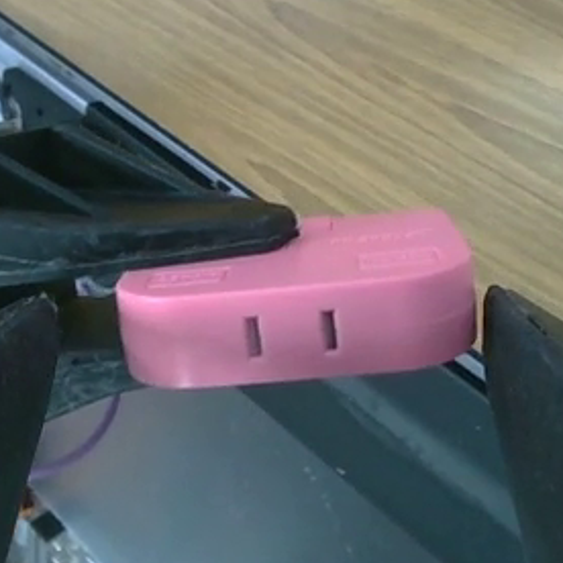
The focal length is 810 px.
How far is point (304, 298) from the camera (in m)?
0.137
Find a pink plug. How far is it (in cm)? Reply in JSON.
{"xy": [366, 294], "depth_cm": 13.6}
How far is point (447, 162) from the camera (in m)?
0.370
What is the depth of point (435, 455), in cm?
43.5
